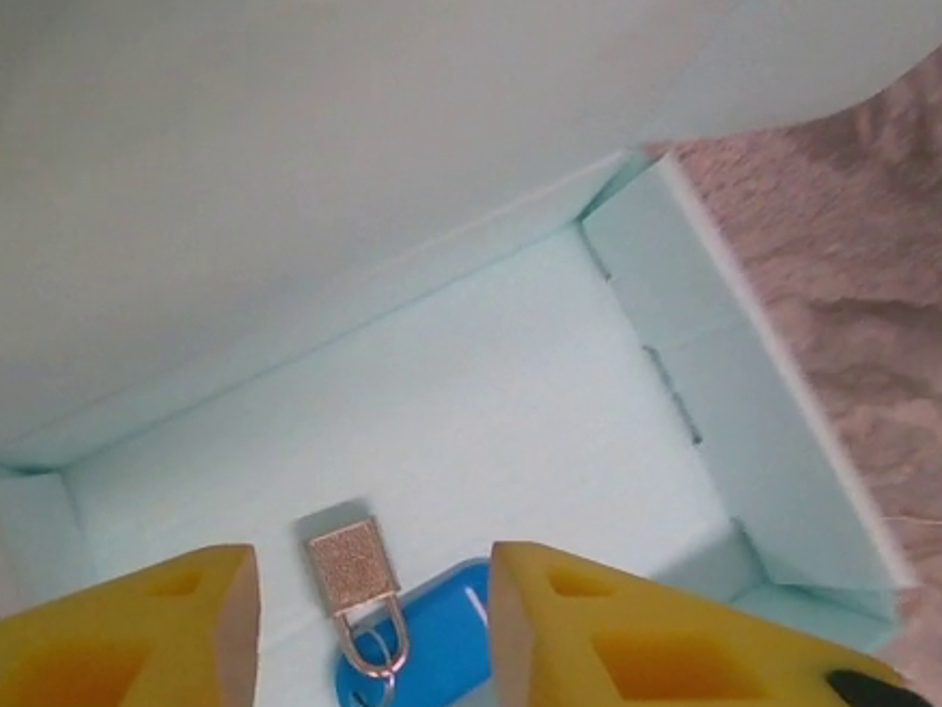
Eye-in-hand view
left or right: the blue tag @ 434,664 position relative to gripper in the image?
Right

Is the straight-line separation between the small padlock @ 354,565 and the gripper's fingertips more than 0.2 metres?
No

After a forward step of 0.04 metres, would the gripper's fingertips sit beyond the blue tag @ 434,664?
No

